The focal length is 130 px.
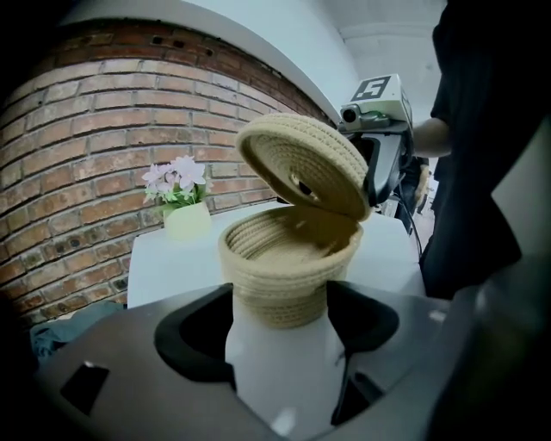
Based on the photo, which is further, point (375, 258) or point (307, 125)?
point (375, 258)

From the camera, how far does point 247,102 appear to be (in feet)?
1.422

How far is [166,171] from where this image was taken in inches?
9.82

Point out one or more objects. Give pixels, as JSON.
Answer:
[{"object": "lid", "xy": [306, 164]}]

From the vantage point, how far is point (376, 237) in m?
0.331

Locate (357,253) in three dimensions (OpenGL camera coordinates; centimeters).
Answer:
(18.0, -7.6, -26.0)

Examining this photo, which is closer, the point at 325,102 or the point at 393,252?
the point at 393,252

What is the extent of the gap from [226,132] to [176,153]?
8.03 inches

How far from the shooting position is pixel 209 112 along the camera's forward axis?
34.6 centimetres

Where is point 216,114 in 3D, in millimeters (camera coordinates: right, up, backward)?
(-219, 379, -366)

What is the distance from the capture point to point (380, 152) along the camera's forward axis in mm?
96

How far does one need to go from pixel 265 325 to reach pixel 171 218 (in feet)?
0.989

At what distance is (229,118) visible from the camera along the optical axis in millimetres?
406

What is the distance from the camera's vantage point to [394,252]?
0.253m

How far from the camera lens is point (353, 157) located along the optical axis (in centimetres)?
8.5

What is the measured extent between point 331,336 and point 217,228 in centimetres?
35.8

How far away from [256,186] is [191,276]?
491 millimetres

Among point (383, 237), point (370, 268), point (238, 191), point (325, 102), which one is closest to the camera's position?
point (370, 268)
